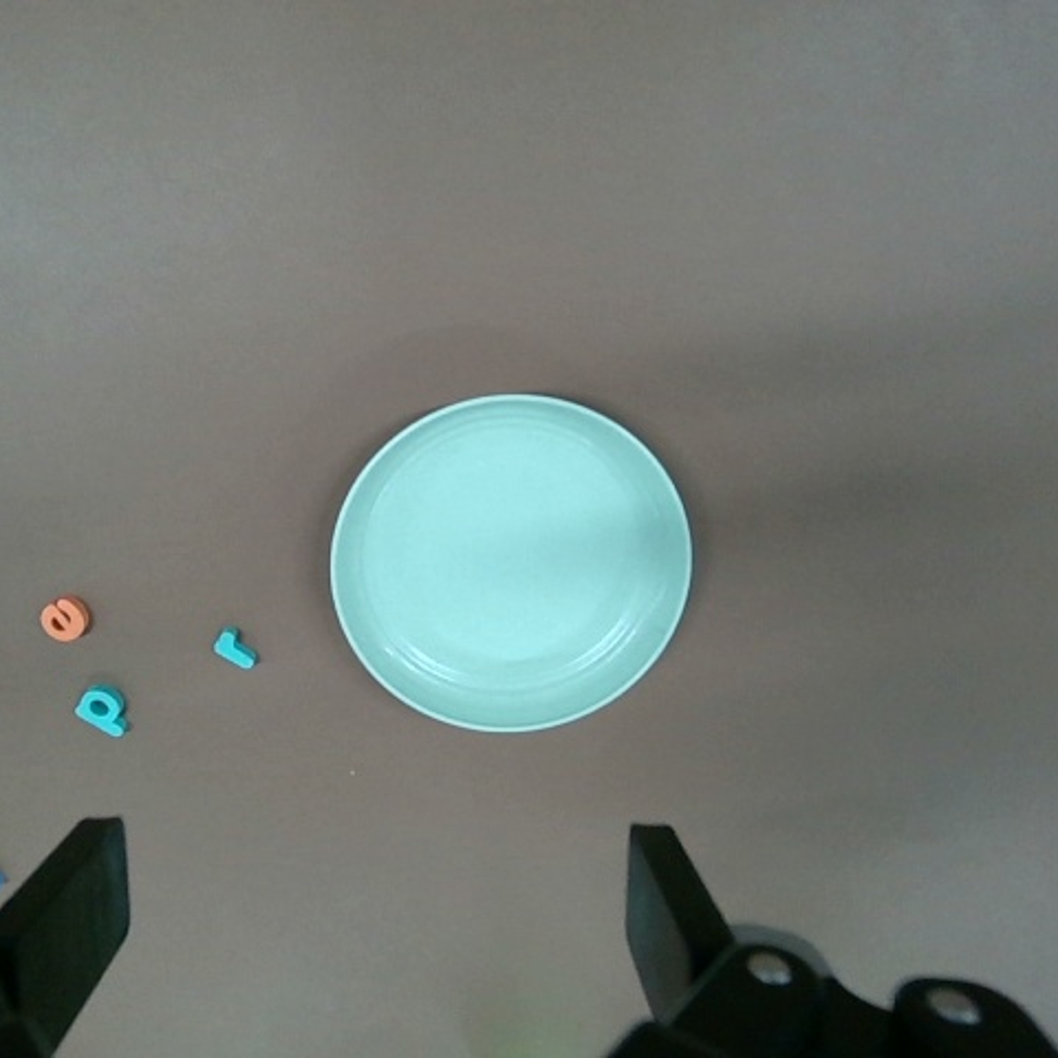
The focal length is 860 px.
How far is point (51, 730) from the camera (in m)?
0.53
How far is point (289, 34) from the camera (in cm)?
41.1
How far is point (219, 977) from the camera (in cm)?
59.8
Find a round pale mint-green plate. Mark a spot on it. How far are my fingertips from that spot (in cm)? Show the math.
Where the fingertips would meet: pixel (385, 843), depth ≈ 16.4 cm
Round pale mint-green plate: pixel (512, 556), depth ≈ 49.1 cm
Ahead = object depth - fingertip depth = 49.1 - 16.4 = 32.7 cm
Right of the fingertips ≈ 5.1 cm
Down from the fingertips ≈ -4.6 cm
Total distance = √(ahead² + right² + down²) = √(32.7² + 5.1² + (-4.6)²) = 33.4 cm
